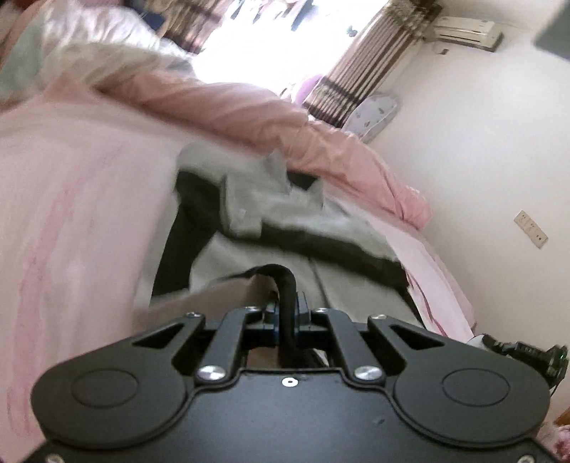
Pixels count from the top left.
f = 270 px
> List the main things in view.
Gripper, grey and black garment, bed, pink bedding, curtains, window, wall, air conditioner, socket plate
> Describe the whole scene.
A gripper with black jaws is holding up part of a grey and black garment that is spread out on a bed with pale pink bedding. A bunched pink cover lies across the bed behind it, with a bright window and dark patterned curtains beyond. To the right is a plain white wall with an air conditioner high up and a socket plate lower down.
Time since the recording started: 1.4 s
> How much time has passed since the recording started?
1.4 s
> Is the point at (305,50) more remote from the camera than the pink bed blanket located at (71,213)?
yes
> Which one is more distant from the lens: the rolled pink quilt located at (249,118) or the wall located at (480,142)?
wall
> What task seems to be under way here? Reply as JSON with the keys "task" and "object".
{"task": "folding or handling clothing on a bed", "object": "grey and black garment"}
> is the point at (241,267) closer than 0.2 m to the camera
no
